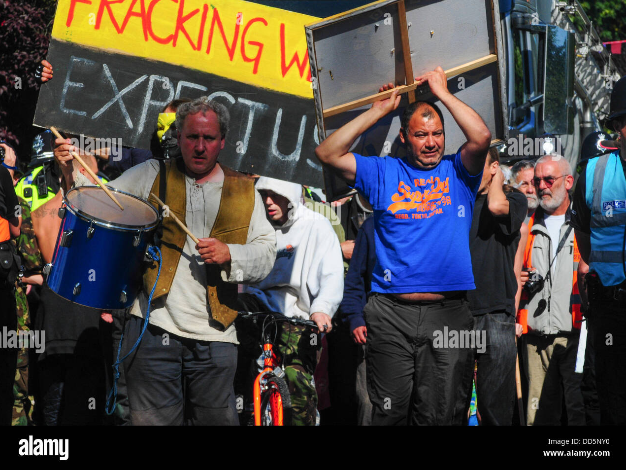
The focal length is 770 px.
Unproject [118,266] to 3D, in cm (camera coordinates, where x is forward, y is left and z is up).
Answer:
(444, 112, -18)

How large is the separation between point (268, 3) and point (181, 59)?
1410 mm

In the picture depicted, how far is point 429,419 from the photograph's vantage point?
14.9 feet

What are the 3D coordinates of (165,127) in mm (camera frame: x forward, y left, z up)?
(5533, 1059, 772)

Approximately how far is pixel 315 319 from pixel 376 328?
1.29 m

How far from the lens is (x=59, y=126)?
5.56 metres

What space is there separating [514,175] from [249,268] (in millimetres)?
3623

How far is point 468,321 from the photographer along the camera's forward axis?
4.68 metres

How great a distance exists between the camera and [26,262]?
6539 millimetres

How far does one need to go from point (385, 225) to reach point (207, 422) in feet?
5.27

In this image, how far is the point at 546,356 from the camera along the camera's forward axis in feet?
21.7

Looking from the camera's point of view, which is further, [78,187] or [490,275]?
[490,275]

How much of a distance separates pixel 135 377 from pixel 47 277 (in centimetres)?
79

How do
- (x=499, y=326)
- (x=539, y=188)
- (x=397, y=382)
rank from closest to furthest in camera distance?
(x=397, y=382), (x=499, y=326), (x=539, y=188)

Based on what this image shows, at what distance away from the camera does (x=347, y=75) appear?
4886 millimetres

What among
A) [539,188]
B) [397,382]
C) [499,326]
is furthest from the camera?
[539,188]

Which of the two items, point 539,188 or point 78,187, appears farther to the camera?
point 539,188

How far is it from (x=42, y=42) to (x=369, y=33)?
5.14 m

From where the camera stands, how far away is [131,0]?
5932 mm

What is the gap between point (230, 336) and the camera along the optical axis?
4.74 metres

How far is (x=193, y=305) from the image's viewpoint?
4642mm

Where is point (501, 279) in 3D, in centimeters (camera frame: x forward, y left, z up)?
(570, -140, -33)

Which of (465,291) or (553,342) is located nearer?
(465,291)
